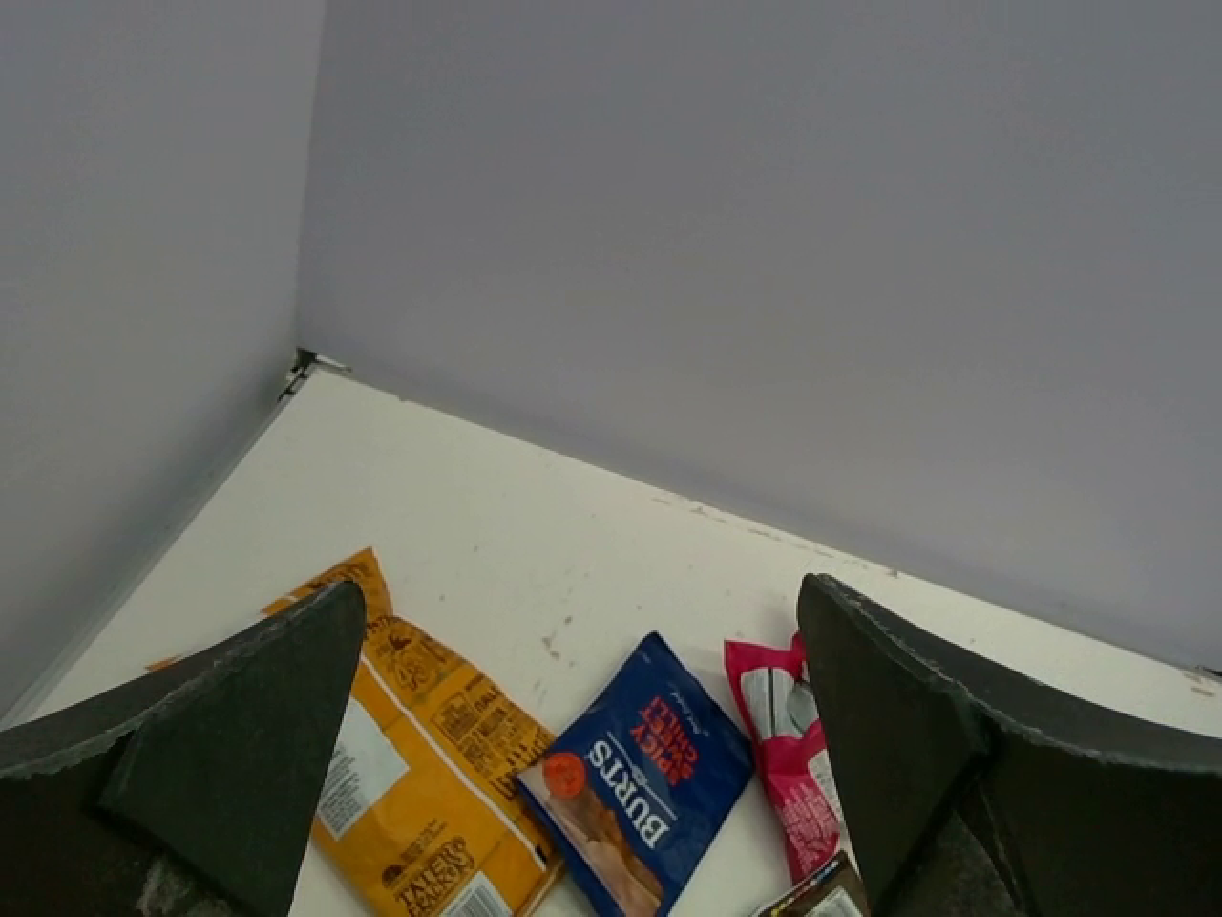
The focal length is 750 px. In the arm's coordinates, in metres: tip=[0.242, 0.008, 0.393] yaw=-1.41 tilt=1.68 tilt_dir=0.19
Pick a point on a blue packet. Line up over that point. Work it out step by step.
Blue packet: at (634, 791)
Spot straight below the gripper: below the image
Offset right in the image ≈ 0.144 m
Offset up in the image ≈ 0.136 m
Image right, in the arm's axes = (cos(yaw), sin(yaw)) = (cos(-1.41), sin(-1.41)) = (0.160, -0.987)
Image up, in the arm's axes = (-sin(yaw), cos(yaw)) = (0.987, 0.160)
Move = offset right · image right + offset up · image up = 0.144 · (0.160, -0.987) + 0.136 · (0.987, 0.160) = (0.157, -0.120) m
Target = tip + move = (0.242, 0.008) + (0.157, -0.120) = (0.399, -0.112) m
Distance to move = √(0.157² + (-0.120)²) = 0.198 m
Lined up before the move (within 0.02 m)? 0.198 ≥ 0.02, so no
